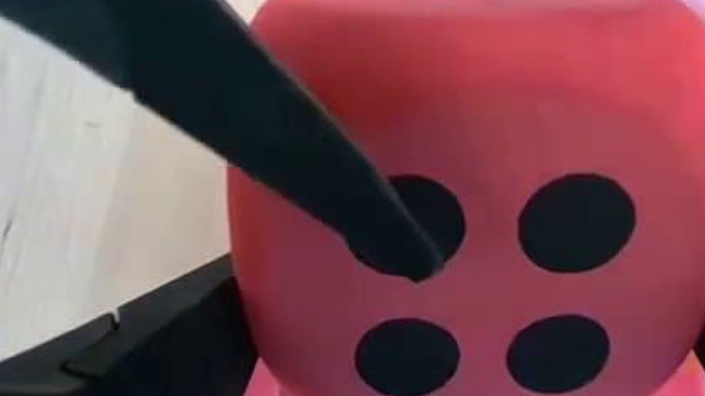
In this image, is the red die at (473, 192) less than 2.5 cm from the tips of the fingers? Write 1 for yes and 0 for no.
0
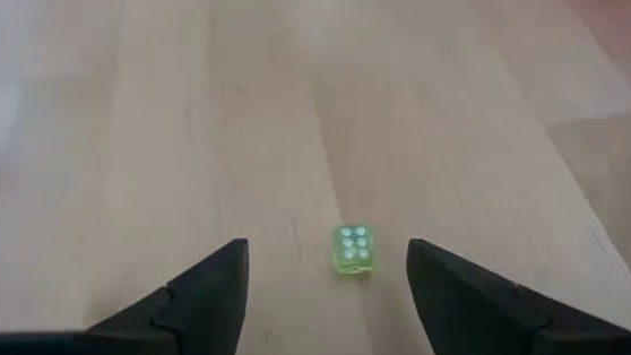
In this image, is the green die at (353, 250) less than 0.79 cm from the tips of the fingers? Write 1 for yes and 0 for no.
0
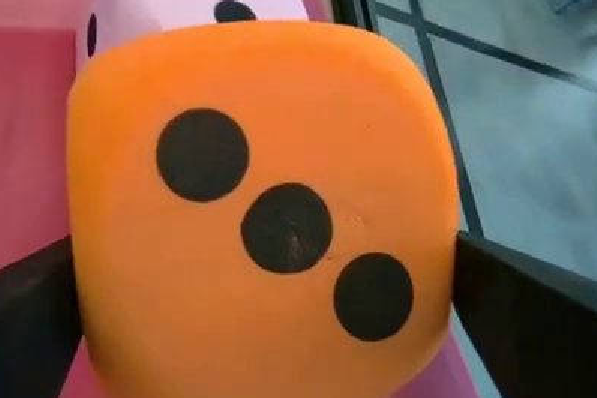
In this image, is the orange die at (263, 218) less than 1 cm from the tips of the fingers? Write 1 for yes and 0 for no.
0
